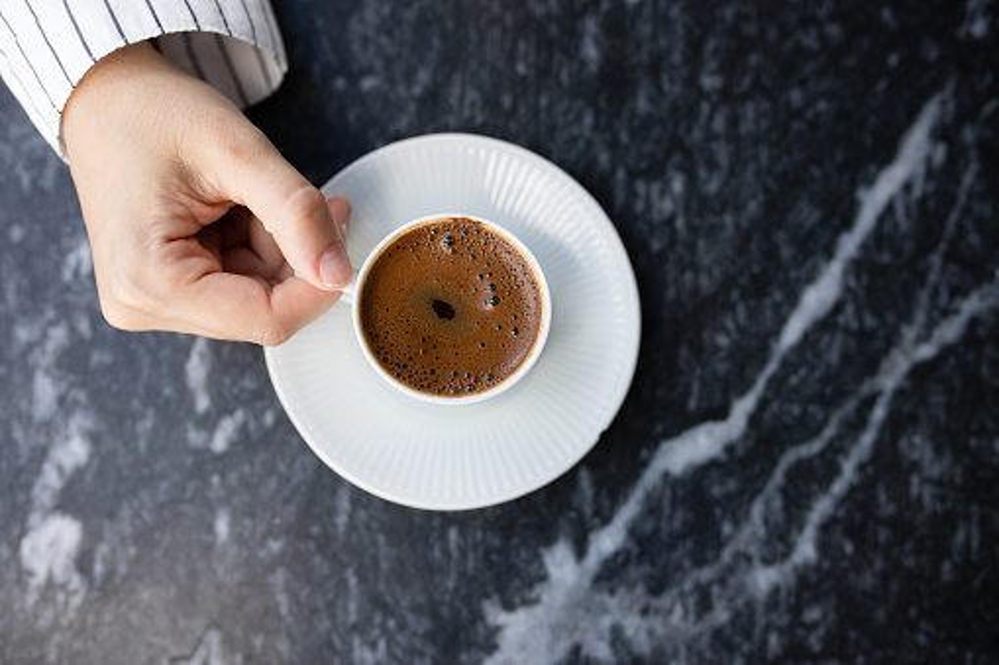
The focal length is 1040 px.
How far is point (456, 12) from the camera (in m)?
0.41
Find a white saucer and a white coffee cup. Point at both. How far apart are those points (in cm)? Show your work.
White saucer: at (497, 424), depth ≈ 36.9 cm
White coffee cup: at (462, 397), depth ≈ 35.6 cm
Gap in the image plane ≈ 1.6 cm
Depth gap = 36.9 - 35.6 = 1.3 cm
Total distance = √(gap in the image plane² + depth gap²) = √(1.6² + 1.3²) = 2.1 cm
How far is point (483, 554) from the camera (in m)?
0.40
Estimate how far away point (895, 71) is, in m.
0.41
